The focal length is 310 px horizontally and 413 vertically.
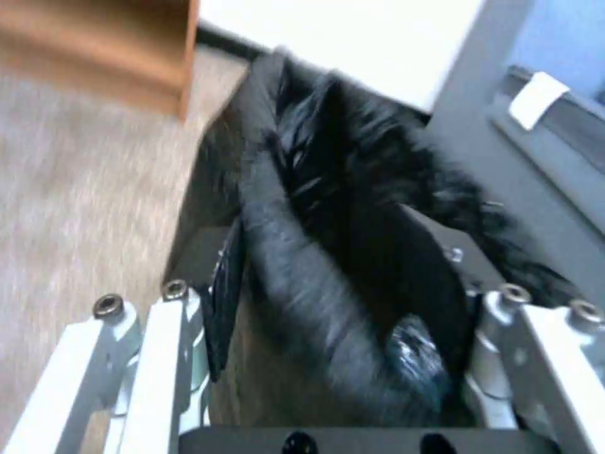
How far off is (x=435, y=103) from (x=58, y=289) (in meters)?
1.143

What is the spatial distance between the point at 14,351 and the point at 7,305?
0.044 meters

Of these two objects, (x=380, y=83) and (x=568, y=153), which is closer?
(x=568, y=153)

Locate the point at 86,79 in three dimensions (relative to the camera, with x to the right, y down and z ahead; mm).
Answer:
(-390, -195, 548)

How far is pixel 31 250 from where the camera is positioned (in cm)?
36.0

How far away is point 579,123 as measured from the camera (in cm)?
65.6

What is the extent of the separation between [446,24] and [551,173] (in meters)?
0.484

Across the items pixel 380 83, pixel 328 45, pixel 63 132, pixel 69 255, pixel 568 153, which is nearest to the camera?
pixel 69 255

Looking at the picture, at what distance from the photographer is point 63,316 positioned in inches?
13.11

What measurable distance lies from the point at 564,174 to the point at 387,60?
1.777 feet

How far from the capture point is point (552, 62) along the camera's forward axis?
0.899 m

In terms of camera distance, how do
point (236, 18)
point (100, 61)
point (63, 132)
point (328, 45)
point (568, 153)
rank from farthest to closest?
point (328, 45), point (236, 18), point (568, 153), point (100, 61), point (63, 132)

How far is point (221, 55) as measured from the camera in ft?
2.819

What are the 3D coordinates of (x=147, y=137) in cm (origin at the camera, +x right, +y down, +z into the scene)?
(-28.0, -11.8, 55.2)

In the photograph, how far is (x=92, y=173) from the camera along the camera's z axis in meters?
0.458

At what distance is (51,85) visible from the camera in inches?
20.93

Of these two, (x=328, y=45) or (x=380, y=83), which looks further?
(x=380, y=83)

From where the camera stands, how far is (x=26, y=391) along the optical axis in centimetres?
28.6

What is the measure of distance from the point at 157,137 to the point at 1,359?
13.68 inches

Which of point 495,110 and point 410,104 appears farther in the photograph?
point 410,104

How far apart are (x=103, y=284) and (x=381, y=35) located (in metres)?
0.895

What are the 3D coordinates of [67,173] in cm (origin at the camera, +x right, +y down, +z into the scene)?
(-34.1, -5.6, 44.1)

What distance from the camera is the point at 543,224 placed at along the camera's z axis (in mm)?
703
